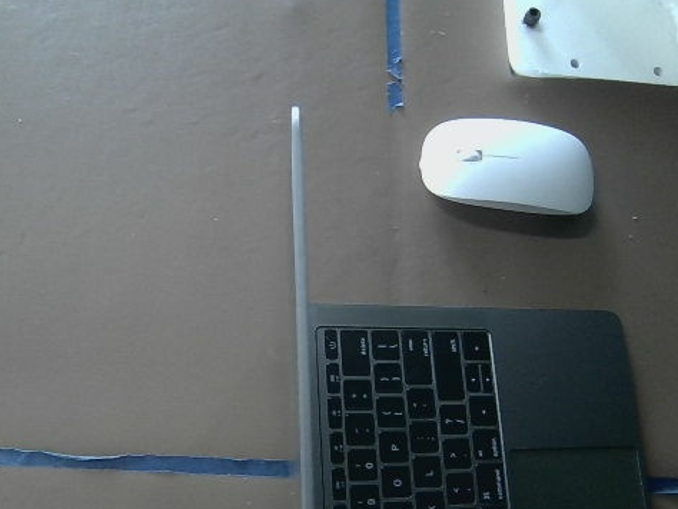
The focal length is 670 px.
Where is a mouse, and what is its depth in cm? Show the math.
Position in the image: (514, 165)
Opposite edges: (421, 153), (592, 175)
Span in the image = √((592 − 421)² + (175 − 153)²) = 172 px
Real span ≈ 10.9 cm
Depth = focal length × real span ÷ span in the image = 670 × 10.9 ÷ 172 = 42.5 cm
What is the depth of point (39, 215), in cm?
40.6
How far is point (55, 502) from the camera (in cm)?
37.1
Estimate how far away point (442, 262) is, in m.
0.419
